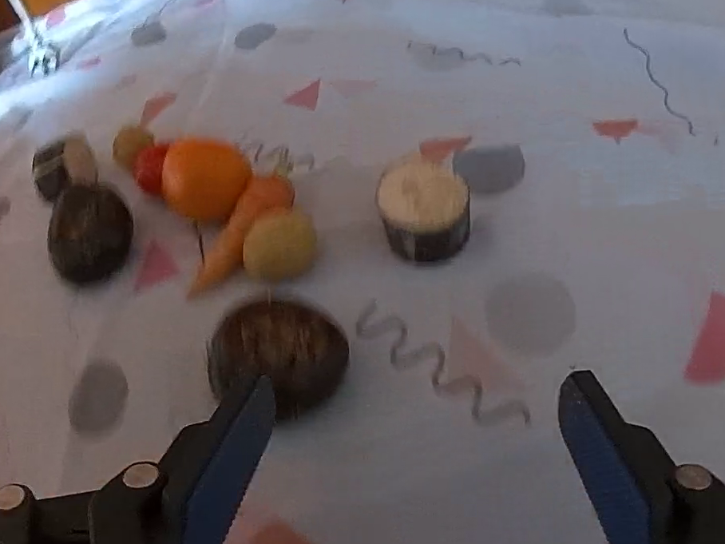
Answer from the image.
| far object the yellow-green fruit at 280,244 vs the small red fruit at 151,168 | the small red fruit |
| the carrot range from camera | 188 mm |
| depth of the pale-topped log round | 172 mm |
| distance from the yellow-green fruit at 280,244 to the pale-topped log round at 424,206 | 54 mm |
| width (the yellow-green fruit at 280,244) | 29 mm |
